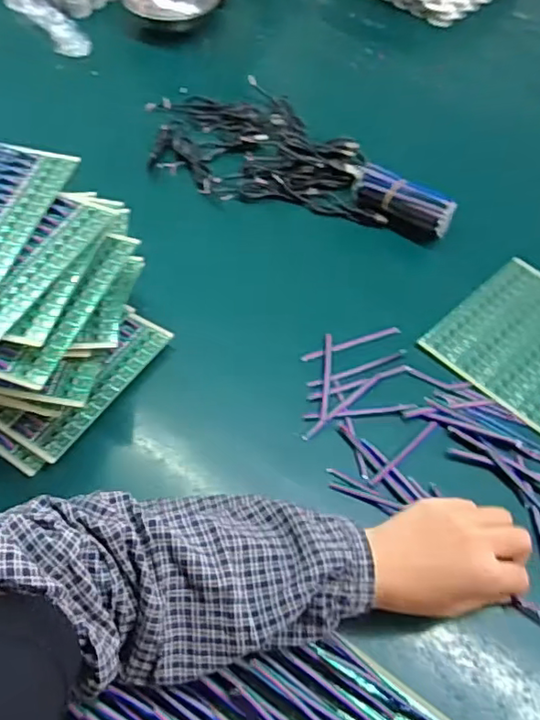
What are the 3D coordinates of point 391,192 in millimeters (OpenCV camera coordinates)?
(123, -174, 685)

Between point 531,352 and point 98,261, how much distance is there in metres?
0.415

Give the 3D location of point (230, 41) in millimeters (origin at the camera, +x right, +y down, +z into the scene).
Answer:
(-69, -468, 943)

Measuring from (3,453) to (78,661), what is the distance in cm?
22.7

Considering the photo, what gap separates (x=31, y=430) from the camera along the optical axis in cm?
47.2

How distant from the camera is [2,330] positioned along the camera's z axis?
1.281ft

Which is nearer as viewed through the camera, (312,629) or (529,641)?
(312,629)

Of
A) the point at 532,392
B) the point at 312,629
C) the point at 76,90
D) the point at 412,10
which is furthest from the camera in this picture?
the point at 412,10

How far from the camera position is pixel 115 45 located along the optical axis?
2.910ft

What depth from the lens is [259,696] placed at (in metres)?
0.378

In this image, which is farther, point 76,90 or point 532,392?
point 76,90

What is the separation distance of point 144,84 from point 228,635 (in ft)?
2.441

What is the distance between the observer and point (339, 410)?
1.768 ft

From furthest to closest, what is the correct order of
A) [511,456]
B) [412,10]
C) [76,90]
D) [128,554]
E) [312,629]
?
[412,10], [76,90], [511,456], [312,629], [128,554]

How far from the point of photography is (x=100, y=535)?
33.0 centimetres

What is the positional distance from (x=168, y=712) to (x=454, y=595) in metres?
0.200

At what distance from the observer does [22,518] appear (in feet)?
1.040

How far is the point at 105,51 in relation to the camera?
0.876 metres

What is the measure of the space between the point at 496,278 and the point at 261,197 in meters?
0.266

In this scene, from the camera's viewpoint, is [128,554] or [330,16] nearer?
[128,554]

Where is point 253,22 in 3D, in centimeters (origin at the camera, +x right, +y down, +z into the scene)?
(-3.6, -52.0, 99.7)

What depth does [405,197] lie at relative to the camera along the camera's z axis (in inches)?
26.80

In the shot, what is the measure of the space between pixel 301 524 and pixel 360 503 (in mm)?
106
